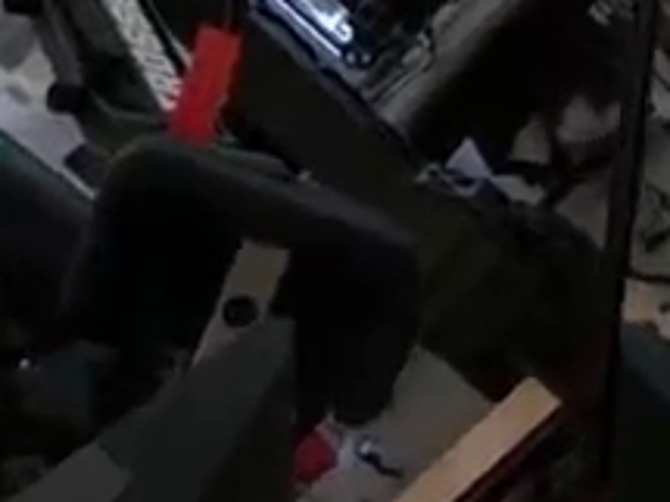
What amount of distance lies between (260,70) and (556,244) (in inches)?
6.60

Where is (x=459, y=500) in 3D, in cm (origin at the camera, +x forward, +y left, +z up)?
(61.0, -7.4, -14.7)

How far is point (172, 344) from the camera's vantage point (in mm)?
187

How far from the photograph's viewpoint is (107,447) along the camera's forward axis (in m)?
0.076

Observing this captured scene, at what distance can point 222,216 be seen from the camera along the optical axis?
6.95 inches

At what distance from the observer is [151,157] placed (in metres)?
0.173

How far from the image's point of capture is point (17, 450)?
21.0cm

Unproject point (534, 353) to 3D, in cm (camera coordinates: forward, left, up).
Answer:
(51.9, -10.2, -5.2)

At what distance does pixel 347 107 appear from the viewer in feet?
1.555

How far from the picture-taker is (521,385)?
2.287ft

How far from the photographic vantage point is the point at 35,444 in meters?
0.210

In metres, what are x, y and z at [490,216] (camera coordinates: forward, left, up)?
(0.490, -0.076, 0.017)

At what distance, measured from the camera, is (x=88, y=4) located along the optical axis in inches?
15.51
